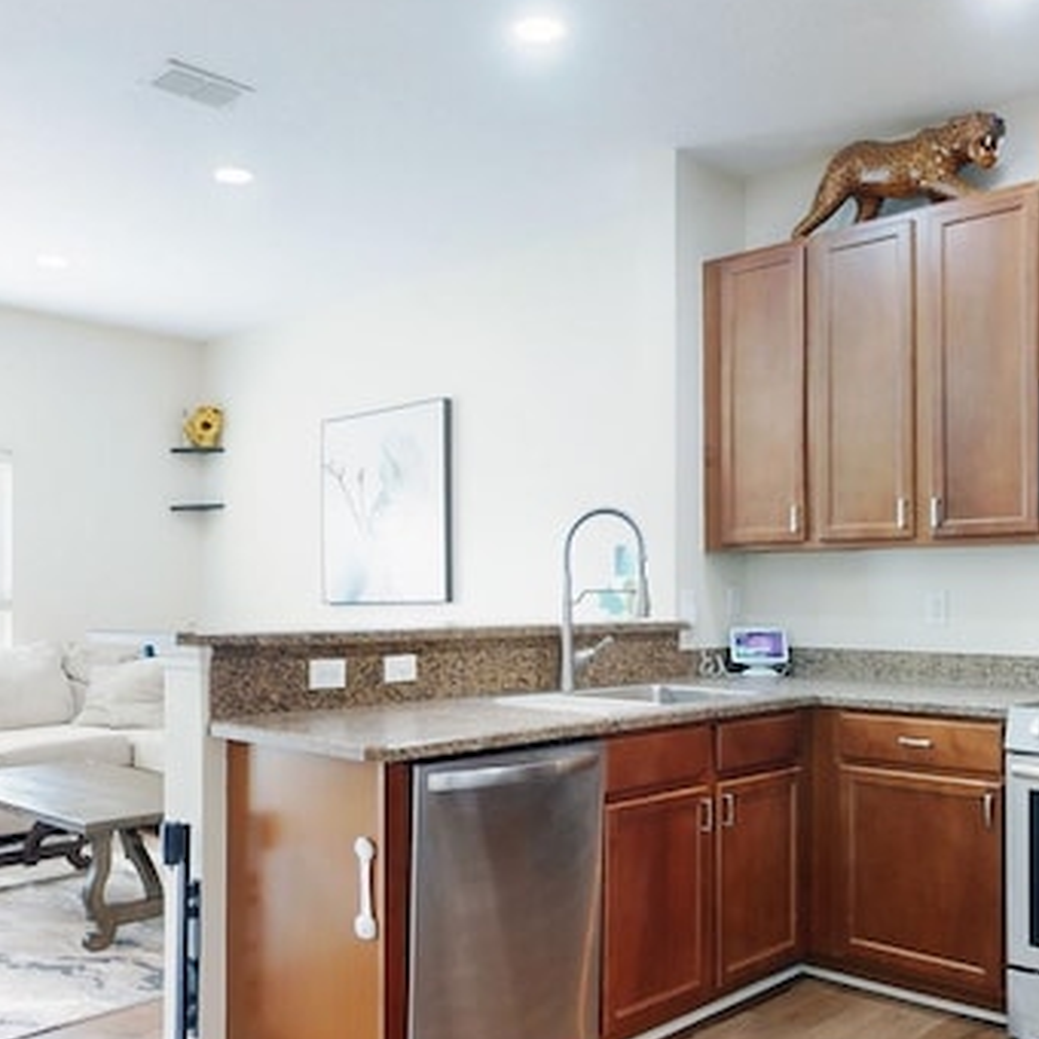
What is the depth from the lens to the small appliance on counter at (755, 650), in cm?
396.7
